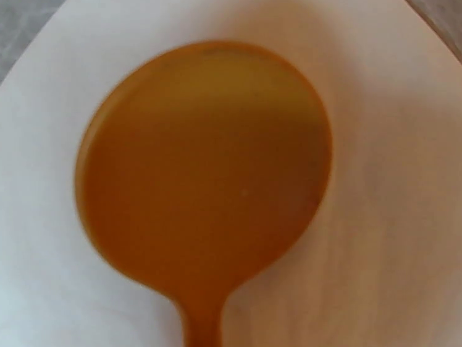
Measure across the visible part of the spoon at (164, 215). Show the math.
True span ≈ 4.0 cm
Edge pixels: (75, 176), (270, 263)
Span in pixels = √((270 − 75)² + (263 − 176)²) = 214 px
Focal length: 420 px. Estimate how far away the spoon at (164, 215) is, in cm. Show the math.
Depth = focal length × true span / span in pixels = 420 × 4.0 / 214 = 7.9 cm
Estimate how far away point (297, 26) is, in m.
0.073
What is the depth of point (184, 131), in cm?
7.2
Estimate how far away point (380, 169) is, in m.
0.077
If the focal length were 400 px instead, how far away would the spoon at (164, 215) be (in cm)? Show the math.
Depth = focal length × true span / span in pixels = 400 × 4.0 / 214 = 7.5 cm
